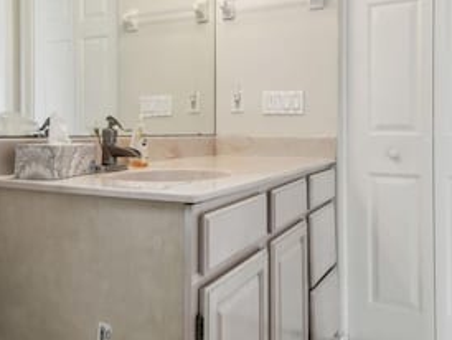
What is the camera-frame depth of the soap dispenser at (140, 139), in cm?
163.0
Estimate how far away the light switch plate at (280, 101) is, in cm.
213.3
